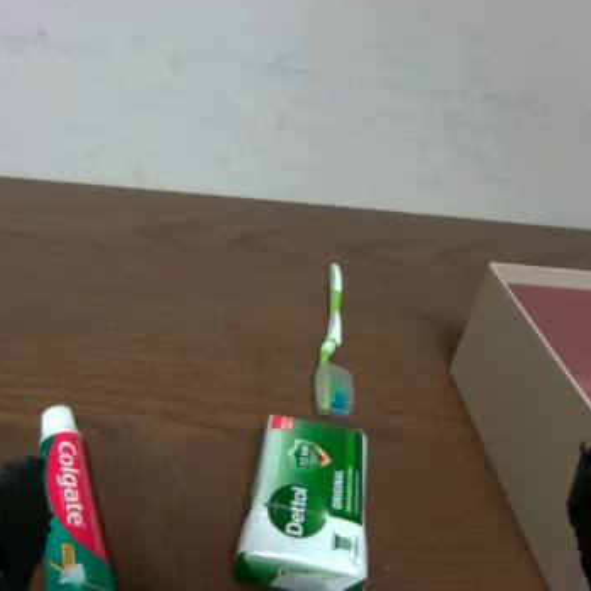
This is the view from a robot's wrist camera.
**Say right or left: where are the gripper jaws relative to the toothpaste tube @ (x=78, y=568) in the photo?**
Right.

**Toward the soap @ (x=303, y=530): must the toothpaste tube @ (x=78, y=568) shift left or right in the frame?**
Right.

